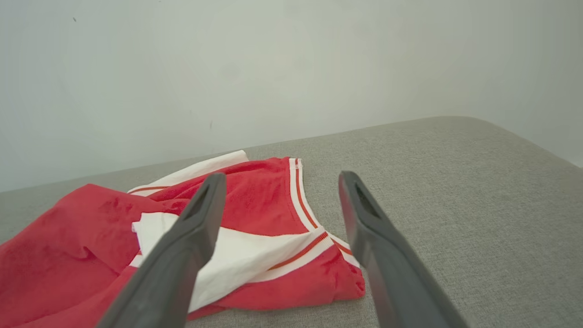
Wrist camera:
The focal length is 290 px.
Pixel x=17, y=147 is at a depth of 610 millimeters.
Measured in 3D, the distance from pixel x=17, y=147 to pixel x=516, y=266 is 881 millimeters.
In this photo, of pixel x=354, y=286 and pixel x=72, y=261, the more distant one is pixel x=72, y=261.
